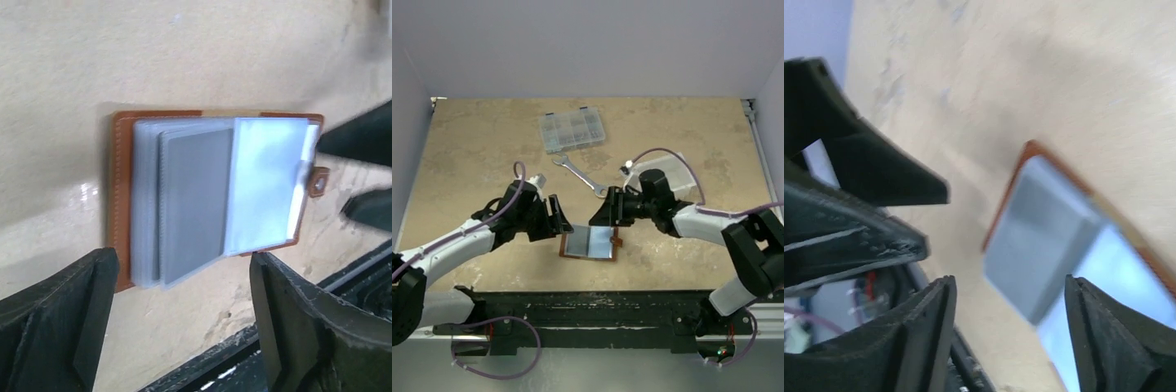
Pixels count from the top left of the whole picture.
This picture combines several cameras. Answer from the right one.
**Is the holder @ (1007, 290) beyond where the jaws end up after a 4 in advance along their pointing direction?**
nope

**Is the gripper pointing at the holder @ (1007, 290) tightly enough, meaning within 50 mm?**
nope

